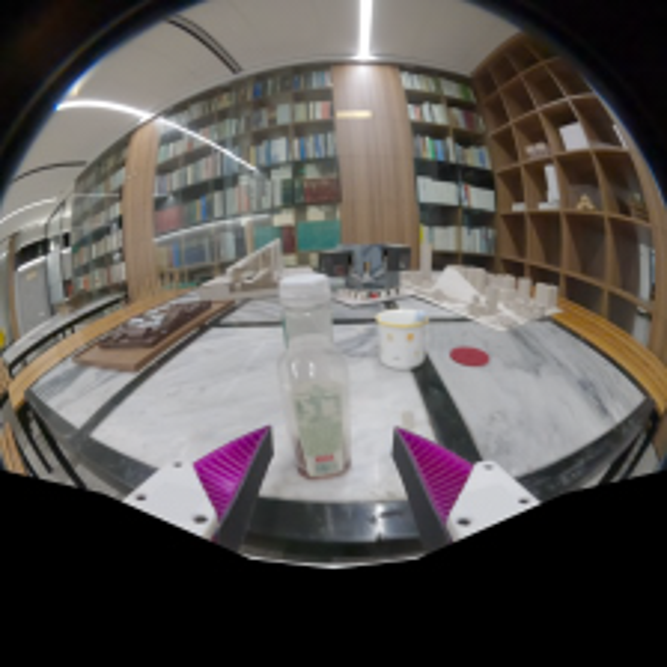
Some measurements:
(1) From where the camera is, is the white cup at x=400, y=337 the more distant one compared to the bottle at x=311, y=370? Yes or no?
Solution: Yes
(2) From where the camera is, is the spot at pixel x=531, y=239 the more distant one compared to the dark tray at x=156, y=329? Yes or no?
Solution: Yes
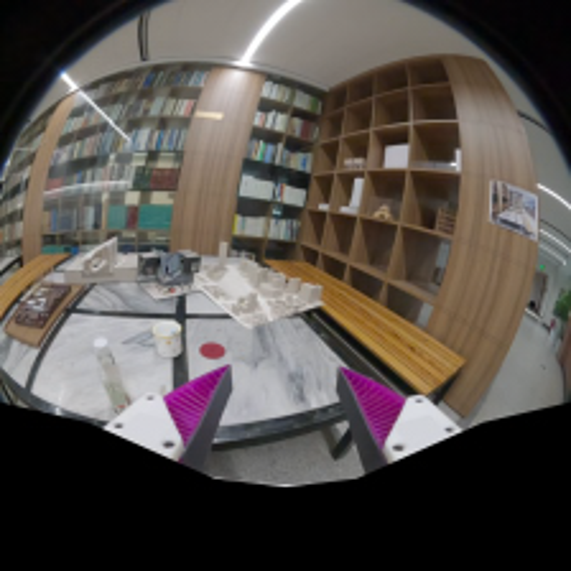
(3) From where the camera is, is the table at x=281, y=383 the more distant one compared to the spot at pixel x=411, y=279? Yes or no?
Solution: No
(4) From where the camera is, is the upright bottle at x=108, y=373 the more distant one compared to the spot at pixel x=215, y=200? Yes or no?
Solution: No
